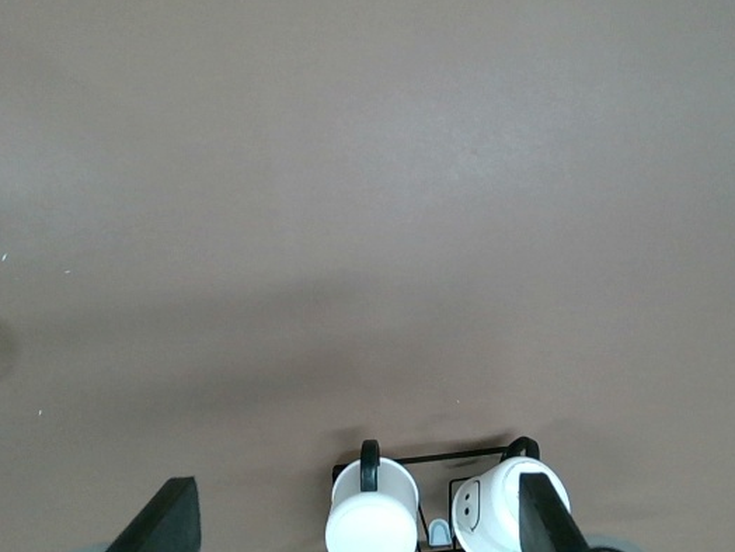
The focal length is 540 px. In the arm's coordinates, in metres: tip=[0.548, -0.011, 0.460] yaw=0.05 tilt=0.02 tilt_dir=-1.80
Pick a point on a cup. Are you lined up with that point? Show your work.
Cup: pixel (372, 523)
Going straight down, the gripper lands at: (384, 285)
Error right in the picture ≈ -0.011 m
Error up in the picture ≈ -0.200 m
Picture right, in the arm's axes = (cos(yaw), sin(yaw)) = (cos(0.05), sin(0.05)) = (0.999, 0.050)
Picture up, in the arm's axes = (-sin(yaw), cos(yaw)) = (-0.050, 0.999)
Move = error right × picture right + error up × picture up = -0.011 × (0.999, 0.050) + (-0.200) × (-0.050, 0.999) = (-0.001, -0.200) m
New position = tip + move = (0.548, -0.011) + (-0.001, -0.200) = (0.547, -0.211) m
Length of the move = √((-0.001)² + (-0.200)²) = 0.200 m
Lined up (within 0.02 m)? 0.200 ≥ 0.02, so no
